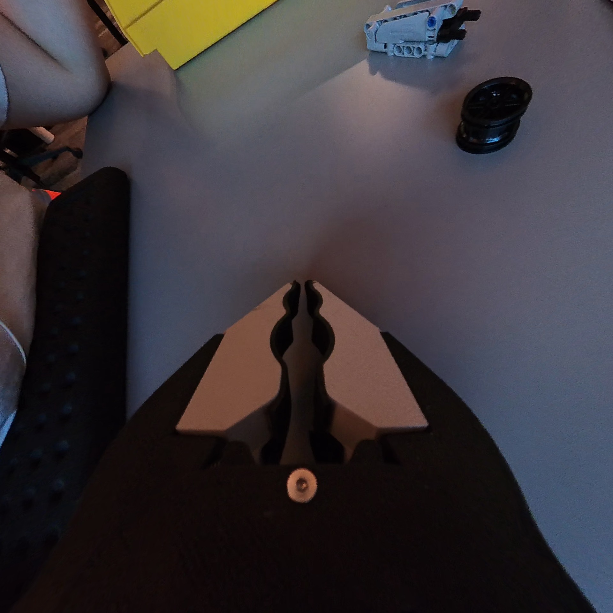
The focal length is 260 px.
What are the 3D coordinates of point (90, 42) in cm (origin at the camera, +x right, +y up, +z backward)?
(-25.4, 31.2, -30.3)

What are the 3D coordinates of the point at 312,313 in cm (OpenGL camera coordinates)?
(0.3, -0.3, -13.0)

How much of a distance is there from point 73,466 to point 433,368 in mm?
211

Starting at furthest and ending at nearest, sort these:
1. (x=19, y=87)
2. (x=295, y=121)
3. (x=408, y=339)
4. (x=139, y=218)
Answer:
(x=19, y=87) → (x=139, y=218) → (x=295, y=121) → (x=408, y=339)

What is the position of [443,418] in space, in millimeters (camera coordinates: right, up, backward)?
(35, -29, -66)

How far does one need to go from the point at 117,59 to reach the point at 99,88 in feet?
0.34

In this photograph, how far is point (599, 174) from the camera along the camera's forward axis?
125 mm

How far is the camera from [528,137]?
0.470 feet

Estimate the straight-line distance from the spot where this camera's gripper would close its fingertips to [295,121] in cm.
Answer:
15.3

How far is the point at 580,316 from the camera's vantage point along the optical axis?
0.365ft

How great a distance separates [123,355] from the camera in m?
0.19

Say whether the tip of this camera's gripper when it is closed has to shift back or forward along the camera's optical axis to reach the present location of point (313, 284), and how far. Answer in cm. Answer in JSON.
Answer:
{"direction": "back", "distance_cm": 2.5}

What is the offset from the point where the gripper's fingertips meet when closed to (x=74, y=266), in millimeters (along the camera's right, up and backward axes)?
(-193, 21, -63)

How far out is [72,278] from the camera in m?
0.21

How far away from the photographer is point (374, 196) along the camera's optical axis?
0.17 meters

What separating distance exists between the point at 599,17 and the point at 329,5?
0.21m

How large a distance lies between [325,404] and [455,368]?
0.269 feet

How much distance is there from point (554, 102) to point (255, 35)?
0.29 metres

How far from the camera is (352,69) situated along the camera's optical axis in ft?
0.69

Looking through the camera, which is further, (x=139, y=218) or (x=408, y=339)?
(x=139, y=218)

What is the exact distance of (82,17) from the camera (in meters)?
0.29

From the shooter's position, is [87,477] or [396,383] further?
[87,477]

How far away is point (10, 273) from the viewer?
0.685ft

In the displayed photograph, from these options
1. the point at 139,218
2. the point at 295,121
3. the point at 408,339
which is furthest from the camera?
the point at 139,218

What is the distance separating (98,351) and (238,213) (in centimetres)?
14.3

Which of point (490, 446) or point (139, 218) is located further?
point (139, 218)

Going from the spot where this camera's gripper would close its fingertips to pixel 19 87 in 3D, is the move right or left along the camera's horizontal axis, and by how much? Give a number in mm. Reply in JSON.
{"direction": "left", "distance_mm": 307}
